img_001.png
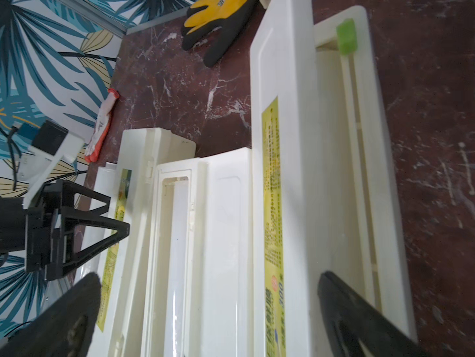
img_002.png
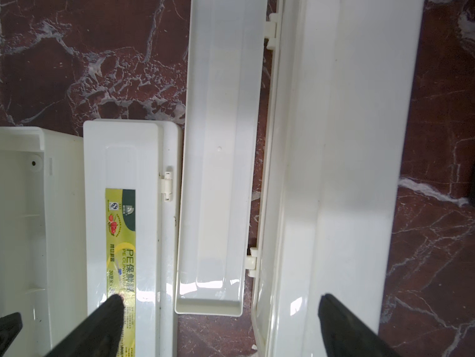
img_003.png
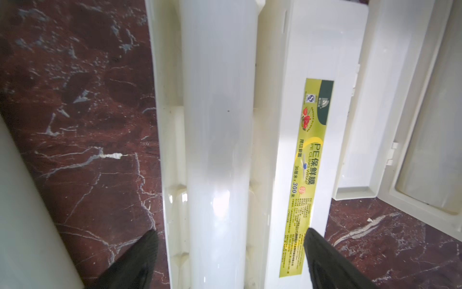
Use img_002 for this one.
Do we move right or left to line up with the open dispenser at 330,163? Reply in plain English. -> With the gripper as reference, the open dispenser at 330,163 sits to the right.
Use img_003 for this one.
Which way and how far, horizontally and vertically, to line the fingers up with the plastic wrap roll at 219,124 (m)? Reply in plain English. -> You point straight at the plastic wrap roll at 219,124 after moving 0.007 m to the left and 0.048 m up.
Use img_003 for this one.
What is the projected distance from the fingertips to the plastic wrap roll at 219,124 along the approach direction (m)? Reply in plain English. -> The forward offset of the plastic wrap roll at 219,124 from the gripper's fingertips along the gripper's pointing direction is 0.044 m.
